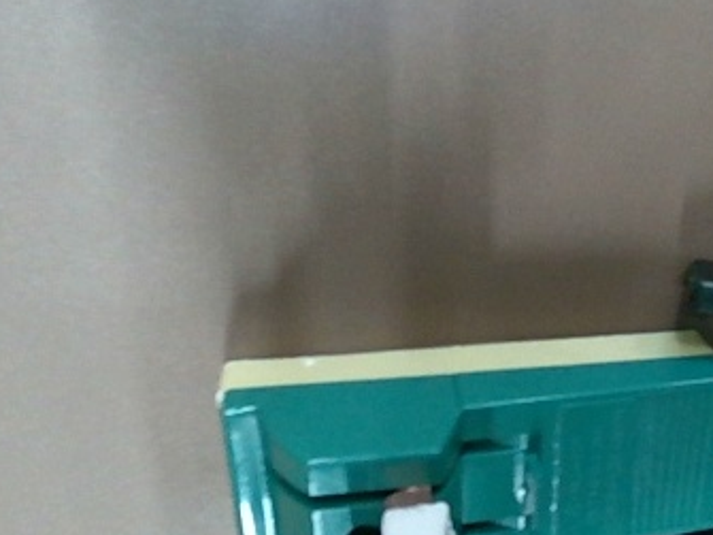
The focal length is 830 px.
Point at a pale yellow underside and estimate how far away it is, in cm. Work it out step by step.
Pixel: (392, 365)
Endpoints: (221, 376), (703, 341)
Apparent span = √((703 − 221)² + (376 − 341)²) = 483 px
Real span ≈ 11.7 cm
Depth = focal length × real span / apparent span = 830 × 11.7 / 483 = 20.1 cm
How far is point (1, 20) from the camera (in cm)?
16.0
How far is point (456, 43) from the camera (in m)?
0.177
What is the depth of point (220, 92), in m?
0.172
